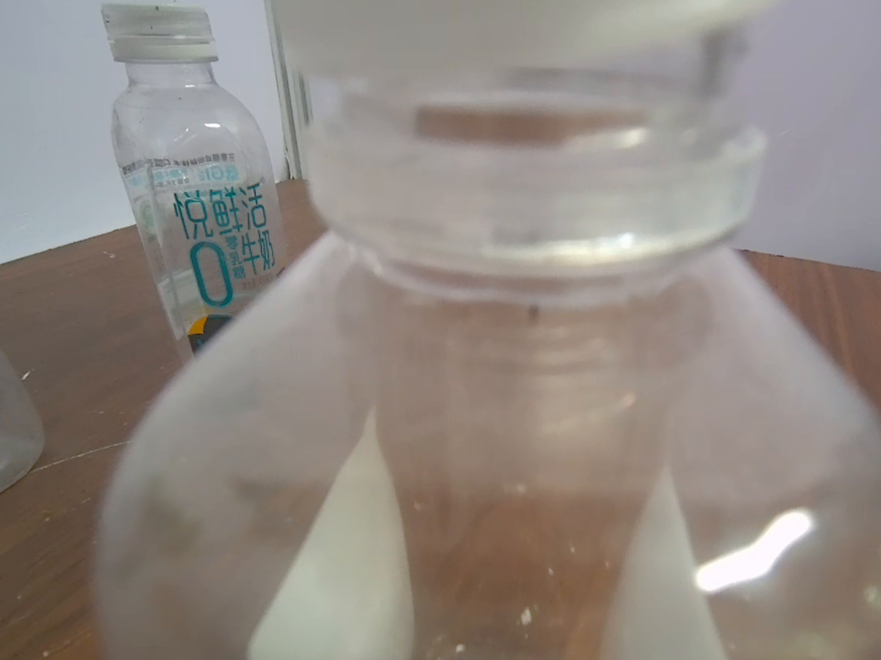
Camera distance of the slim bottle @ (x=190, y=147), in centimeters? 22 cm.
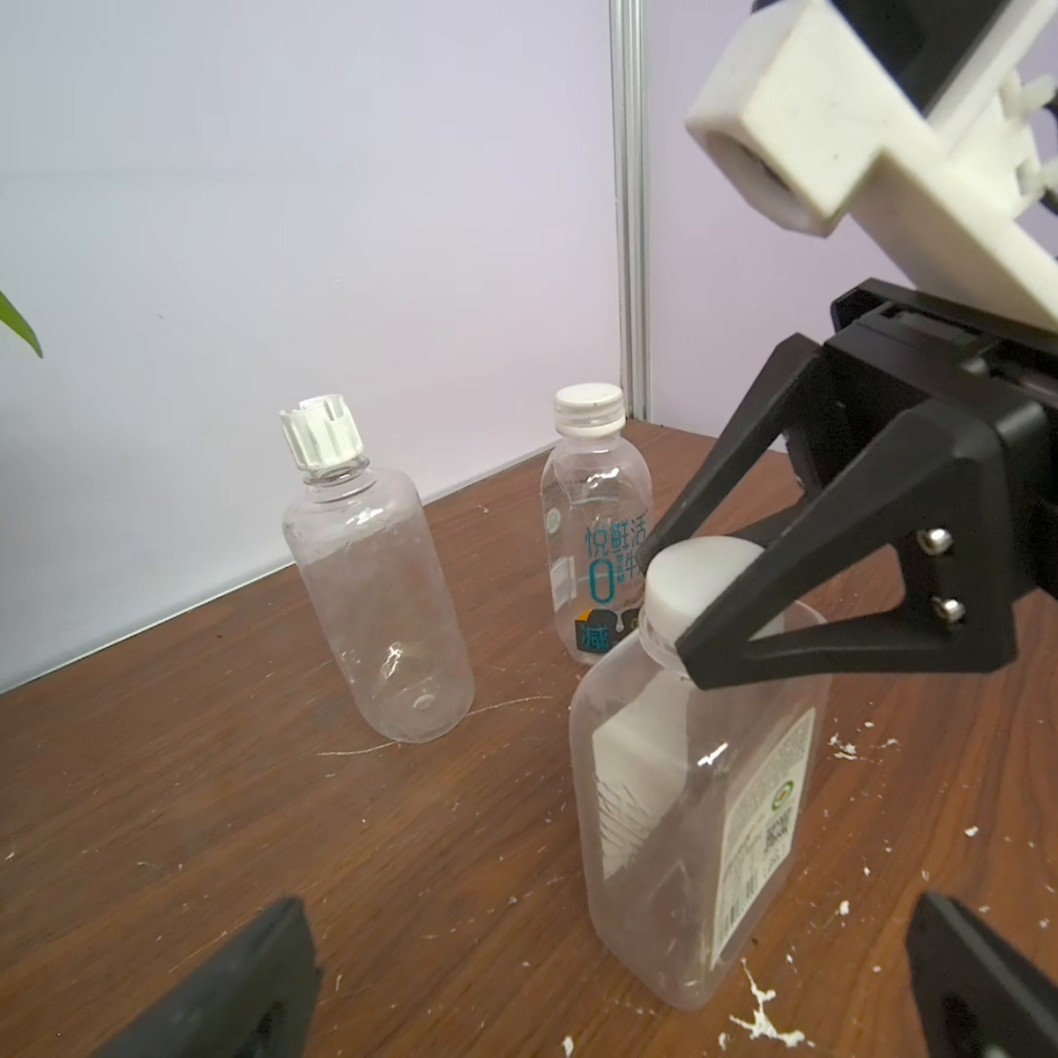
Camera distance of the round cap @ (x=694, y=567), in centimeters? 17 cm.
